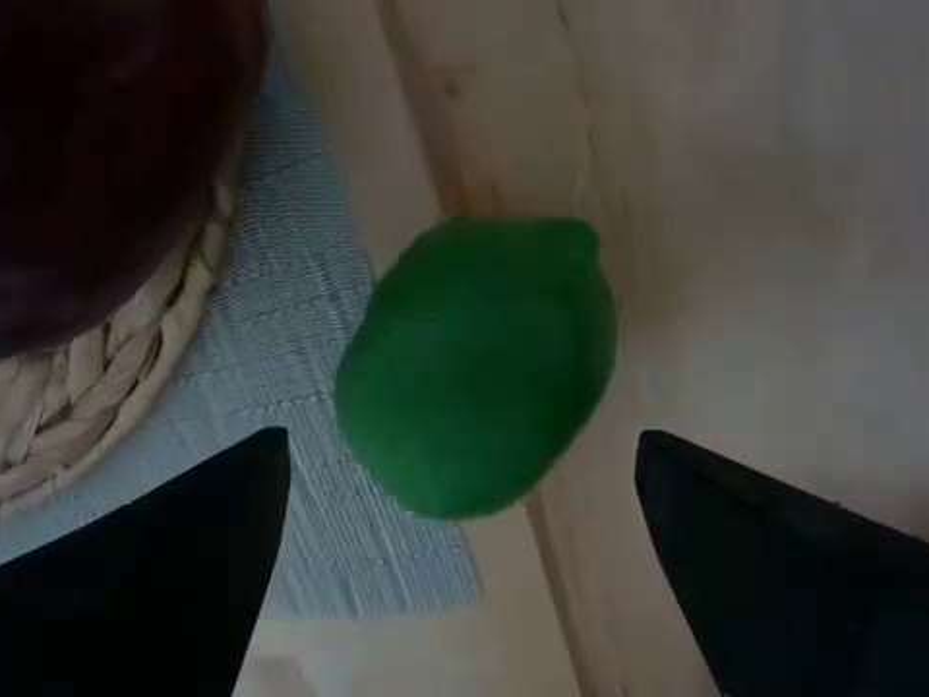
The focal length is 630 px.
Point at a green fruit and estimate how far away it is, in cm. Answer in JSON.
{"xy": [477, 366], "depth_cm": 11.1}
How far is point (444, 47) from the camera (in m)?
0.124
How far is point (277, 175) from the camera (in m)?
0.143
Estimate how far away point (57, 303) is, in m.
0.097
